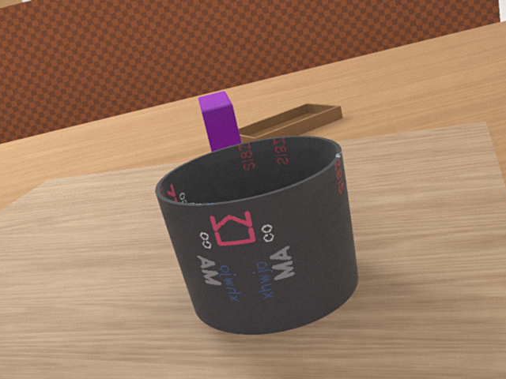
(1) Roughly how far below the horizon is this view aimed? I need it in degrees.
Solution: 19
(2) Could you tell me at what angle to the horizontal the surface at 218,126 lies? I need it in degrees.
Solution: 90
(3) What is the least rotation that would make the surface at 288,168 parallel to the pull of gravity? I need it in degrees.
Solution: 2
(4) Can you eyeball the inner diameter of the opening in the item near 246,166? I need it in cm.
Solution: 7
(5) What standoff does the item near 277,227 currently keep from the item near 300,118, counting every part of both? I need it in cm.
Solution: 17
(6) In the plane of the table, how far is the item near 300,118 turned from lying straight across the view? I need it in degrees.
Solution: 32
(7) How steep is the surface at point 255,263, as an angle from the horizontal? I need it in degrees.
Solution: 88
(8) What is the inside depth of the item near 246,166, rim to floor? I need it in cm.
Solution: 5
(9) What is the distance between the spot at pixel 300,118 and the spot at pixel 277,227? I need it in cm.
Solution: 30
